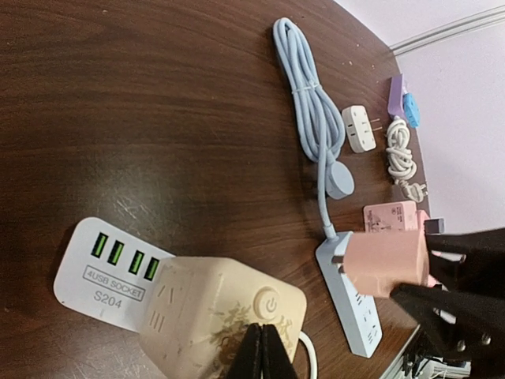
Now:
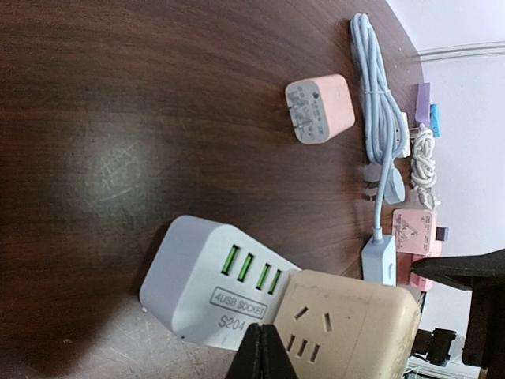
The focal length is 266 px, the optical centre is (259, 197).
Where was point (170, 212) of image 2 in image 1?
[75, 216]
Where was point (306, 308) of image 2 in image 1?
[164, 286]
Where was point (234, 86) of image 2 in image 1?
[126, 114]
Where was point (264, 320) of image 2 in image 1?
[143, 301]
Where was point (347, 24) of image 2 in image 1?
[269, 31]
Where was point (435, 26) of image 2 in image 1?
[398, 16]
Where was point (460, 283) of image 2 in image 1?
moved
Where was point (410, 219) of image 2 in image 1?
[381, 213]
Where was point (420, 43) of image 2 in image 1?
[391, 38]
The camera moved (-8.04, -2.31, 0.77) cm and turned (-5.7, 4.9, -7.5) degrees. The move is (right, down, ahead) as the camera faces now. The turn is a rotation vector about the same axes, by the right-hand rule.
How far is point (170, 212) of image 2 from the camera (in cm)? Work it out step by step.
In image 1: (75, 216)
Lens distortion: too large to triangulate
Estimated depth ≈ 11.4 cm
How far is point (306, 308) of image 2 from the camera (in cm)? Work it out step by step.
In image 1: (164, 286)
Lens distortion: too large to triangulate
Estimated depth ≈ 10.8 cm
